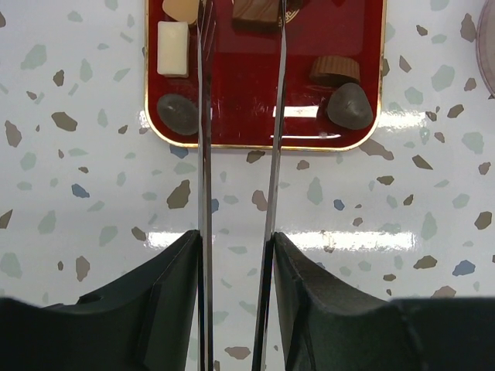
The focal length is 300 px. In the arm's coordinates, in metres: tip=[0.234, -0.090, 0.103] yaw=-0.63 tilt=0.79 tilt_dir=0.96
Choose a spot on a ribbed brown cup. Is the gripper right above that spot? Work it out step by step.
Ribbed brown cup: at (334, 68)
Going straight down, the gripper lands at: (243, 212)
Error right in the image: about 0.063 m
Error up in the image: about 0.103 m
Image right, in the arm's axes = (cos(yaw), sin(yaw)) = (cos(-0.63), sin(-0.63)) = (0.808, -0.589)
Image up, in the arm's axes = (-sin(yaw), cos(yaw)) = (0.589, 0.808)
Move = error right * image right + error up * image up = 0.063 * (0.808, -0.589) + 0.103 * (0.589, 0.808) = (0.112, 0.046) m
New position = tip + move = (0.234, -0.090) + (0.112, 0.046) = (0.346, -0.044) m
Distance to move = sqrt(0.112^2 + 0.046^2) = 0.121 m
Lined up (within 0.02 m)? 0.121 >= 0.02, so no
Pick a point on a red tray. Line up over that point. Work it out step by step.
Red tray: at (240, 131)
Going straight down, the gripper lands at: (243, 212)
Error right in the image: about -0.003 m
Error up in the image: about 0.063 m
Image right, in the arm's axes = (cos(yaw), sin(yaw)) = (cos(-0.63), sin(-0.63)) = (0.808, -0.589)
Image up, in the arm's axes = (-sin(yaw), cos(yaw)) = (0.589, 0.808)
Move = error right * image right + error up * image up = -0.003 * (0.808, -0.589) + 0.063 * (0.589, 0.808) = (0.035, 0.053) m
New position = tip + move = (0.234, -0.090) + (0.035, 0.053) = (0.269, -0.037) m
Distance to move = sqrt(0.035^2 + 0.053^2) = 0.064 m
Lined up to begin with (within 0.02 m)? 0.064 >= 0.02, so no
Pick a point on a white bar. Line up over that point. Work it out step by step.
White bar: at (172, 48)
Going straight down, the gripper lands at: (243, 212)
Error right in the image: about -0.049 m
Error up in the image: about 0.119 m
Image right, in the arm's axes = (cos(yaw), sin(yaw)) = (cos(-0.63), sin(-0.63)) = (0.808, -0.589)
Image up, in the arm's axes = (-sin(yaw), cos(yaw)) = (0.589, 0.808)
Move = error right * image right + error up * image up = -0.049 * (0.808, -0.589) + 0.119 * (0.589, 0.808) = (0.030, 0.125) m
New position = tip + move = (0.234, -0.090) + (0.030, 0.125) = (0.264, 0.035) m
Distance to move = sqrt(0.030^2 + 0.125^2) = 0.129 m
Lined up to begin with (within 0.02 m)? 0.129 >= 0.02, so no
